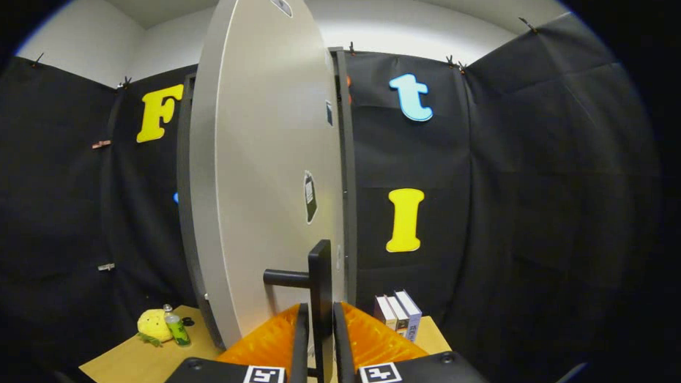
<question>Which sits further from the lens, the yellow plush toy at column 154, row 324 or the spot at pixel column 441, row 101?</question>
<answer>I'd go with the spot at pixel column 441, row 101.</answer>
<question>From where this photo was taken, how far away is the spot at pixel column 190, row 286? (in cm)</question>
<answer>I'd estimate 77.5 cm.</answer>
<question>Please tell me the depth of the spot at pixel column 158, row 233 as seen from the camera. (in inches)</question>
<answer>About 30.0 in.</answer>
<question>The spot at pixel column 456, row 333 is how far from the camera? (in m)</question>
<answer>0.813 m or so.</answer>
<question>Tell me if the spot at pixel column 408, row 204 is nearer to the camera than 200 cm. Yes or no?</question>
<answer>yes</answer>
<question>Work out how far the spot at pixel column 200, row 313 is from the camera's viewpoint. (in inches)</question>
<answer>It's about 28.7 in away.</answer>
